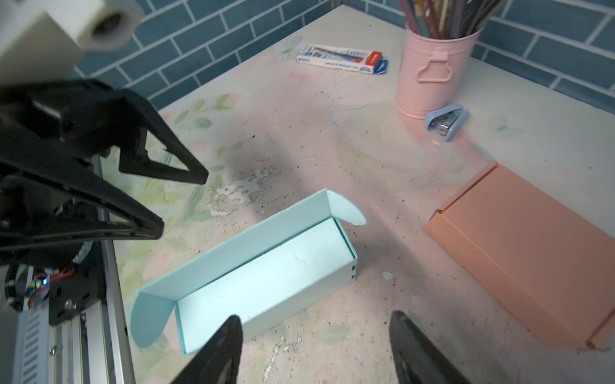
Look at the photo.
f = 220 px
### Would the test x < width / 2 evaluate to true for the orange box @ (535, 252)?
No

### Scanning the photo from its left edge to its right, does the centre come before or after the orange box @ (535, 252)?
Before

